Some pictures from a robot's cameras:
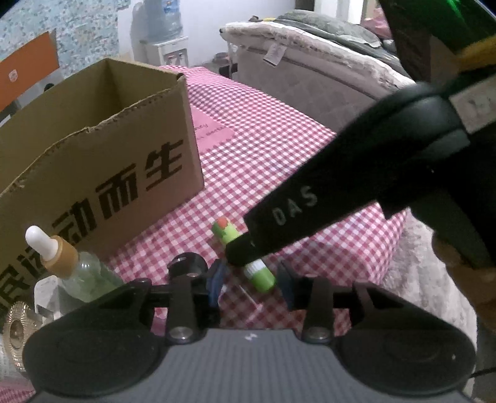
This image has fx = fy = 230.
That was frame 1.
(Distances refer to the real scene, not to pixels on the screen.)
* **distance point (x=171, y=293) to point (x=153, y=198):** 100 mm
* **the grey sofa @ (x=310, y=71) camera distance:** 513 mm
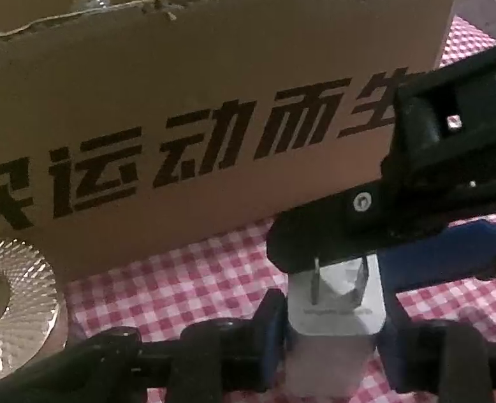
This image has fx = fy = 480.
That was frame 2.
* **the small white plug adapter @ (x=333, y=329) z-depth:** 109 mm
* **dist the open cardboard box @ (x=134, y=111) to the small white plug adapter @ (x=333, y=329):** 88 mm
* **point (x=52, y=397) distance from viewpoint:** 71 mm
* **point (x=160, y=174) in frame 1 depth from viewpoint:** 155 mm
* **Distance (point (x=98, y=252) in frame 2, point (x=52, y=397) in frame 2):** 113 mm
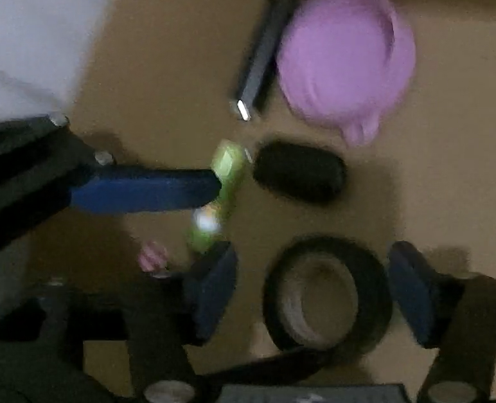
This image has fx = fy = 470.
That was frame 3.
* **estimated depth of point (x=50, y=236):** 237 mm
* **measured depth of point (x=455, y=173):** 224 mm
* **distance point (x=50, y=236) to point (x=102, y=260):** 36 mm
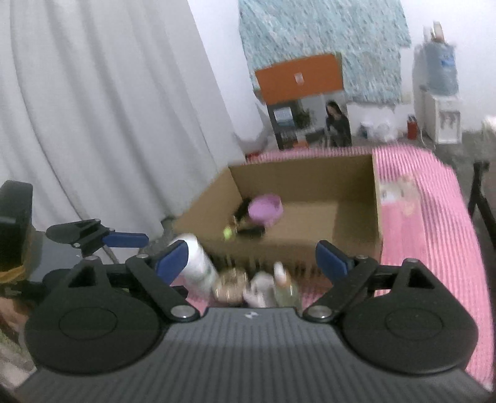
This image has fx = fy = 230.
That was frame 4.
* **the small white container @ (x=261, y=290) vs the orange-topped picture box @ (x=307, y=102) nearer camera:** the small white container
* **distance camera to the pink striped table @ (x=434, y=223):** 334 mm
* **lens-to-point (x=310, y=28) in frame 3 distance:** 271 mm
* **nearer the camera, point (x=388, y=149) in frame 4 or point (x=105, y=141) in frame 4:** point (x=388, y=149) in frame 4
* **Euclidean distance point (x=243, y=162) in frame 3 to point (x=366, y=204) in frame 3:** 87 mm
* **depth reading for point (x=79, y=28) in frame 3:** 1105 mm
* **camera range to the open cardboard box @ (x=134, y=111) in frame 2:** 145 mm
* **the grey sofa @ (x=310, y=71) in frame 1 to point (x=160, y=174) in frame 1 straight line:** 539 mm
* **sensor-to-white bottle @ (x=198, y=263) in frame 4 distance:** 340 mm
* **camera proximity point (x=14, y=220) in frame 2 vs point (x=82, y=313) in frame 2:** point (x=14, y=220) in frame 2
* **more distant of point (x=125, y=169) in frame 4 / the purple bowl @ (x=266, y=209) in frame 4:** point (x=125, y=169) in frame 4
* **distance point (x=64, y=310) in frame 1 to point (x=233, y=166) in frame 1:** 205 mm
